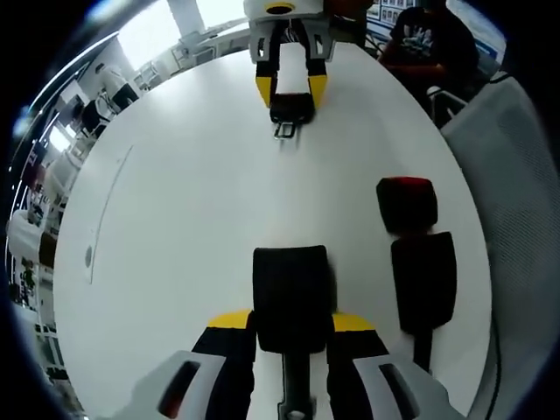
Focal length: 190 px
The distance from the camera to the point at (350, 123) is 0.201 meters.
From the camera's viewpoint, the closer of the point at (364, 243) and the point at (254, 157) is the point at (364, 243).
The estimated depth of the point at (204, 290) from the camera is 0.149 meters.
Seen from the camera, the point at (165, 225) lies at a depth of 0.179 meters.
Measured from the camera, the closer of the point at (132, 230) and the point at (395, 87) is the point at (132, 230).
